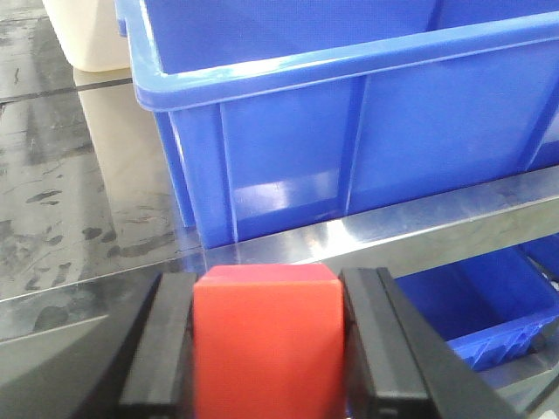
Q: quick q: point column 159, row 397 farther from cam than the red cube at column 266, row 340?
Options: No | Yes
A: No
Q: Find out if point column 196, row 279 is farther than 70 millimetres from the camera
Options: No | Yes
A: Yes
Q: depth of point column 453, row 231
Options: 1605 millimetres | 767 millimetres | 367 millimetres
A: 367 millimetres
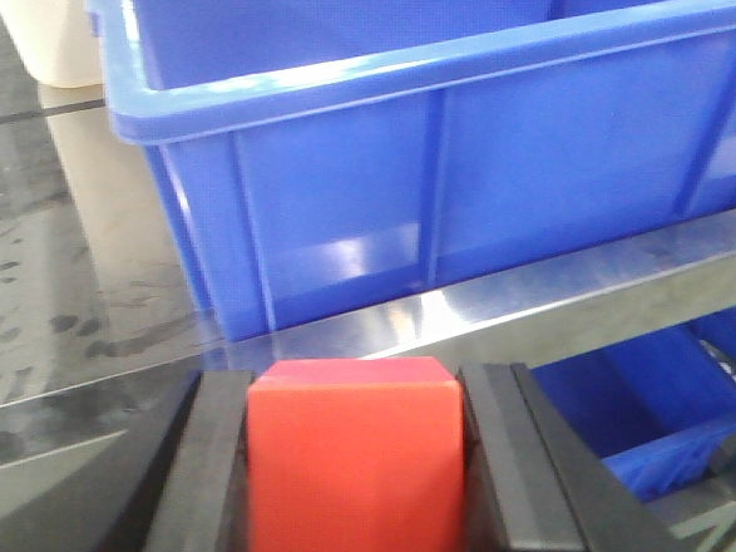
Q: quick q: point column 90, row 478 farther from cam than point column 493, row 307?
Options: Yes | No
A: No
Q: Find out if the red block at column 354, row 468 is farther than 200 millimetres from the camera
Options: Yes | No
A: No
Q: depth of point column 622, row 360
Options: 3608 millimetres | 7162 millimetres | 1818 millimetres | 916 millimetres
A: 916 millimetres
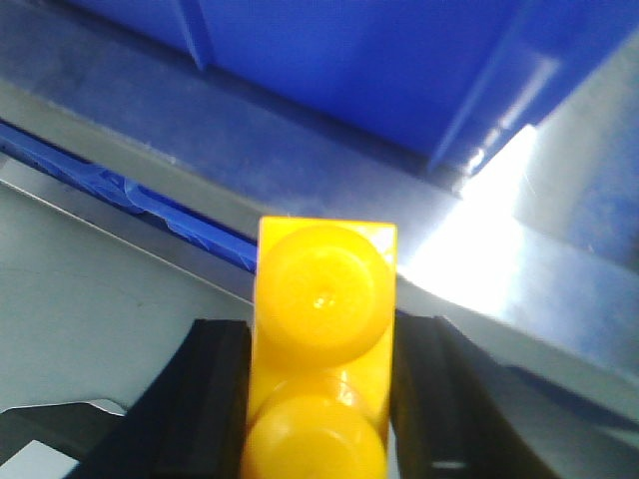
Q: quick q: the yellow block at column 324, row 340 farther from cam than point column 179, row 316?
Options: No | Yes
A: No
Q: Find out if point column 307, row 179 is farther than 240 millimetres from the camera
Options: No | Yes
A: No
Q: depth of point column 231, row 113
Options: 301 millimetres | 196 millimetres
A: 196 millimetres
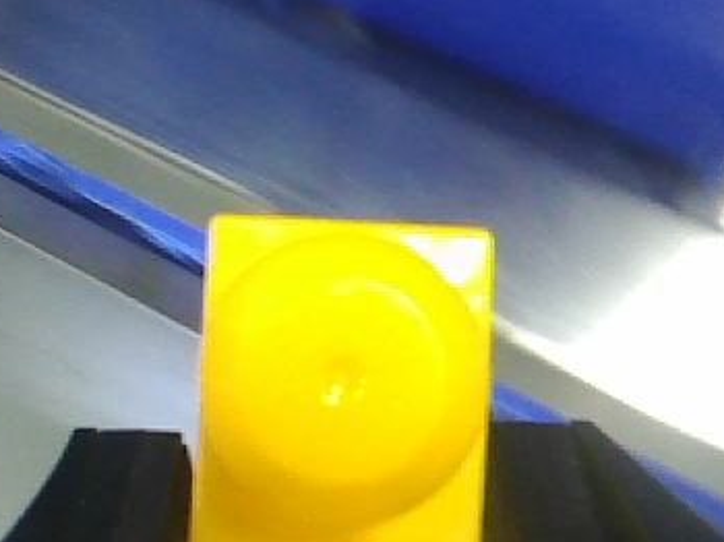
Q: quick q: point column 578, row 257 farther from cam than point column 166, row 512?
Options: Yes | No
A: Yes
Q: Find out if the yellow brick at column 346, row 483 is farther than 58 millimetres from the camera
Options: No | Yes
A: Yes
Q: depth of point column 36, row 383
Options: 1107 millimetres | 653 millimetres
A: 1107 millimetres
